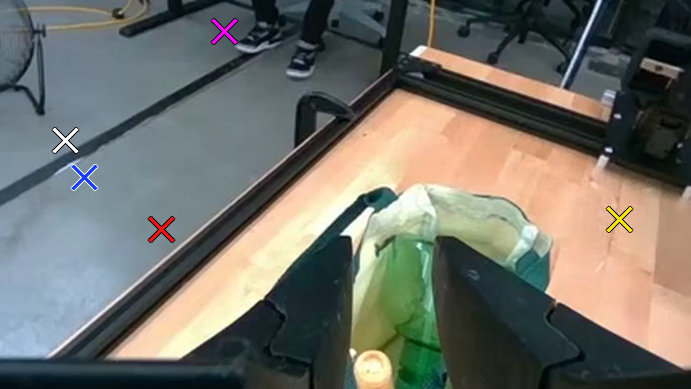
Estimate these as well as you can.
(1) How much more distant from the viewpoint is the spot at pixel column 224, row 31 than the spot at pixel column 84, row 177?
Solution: It's 3.7 ft farther away.
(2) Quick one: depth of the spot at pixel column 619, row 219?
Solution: 2.0 ft or so.
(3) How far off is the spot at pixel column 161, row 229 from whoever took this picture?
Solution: Roughly 5.6 ft from the viewpoint.
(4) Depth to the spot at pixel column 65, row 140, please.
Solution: Depth: 6.7 ft.
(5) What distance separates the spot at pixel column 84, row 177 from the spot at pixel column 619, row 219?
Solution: ~5.9 ft
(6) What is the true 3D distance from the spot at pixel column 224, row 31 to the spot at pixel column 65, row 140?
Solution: Just about 4.2 ft.
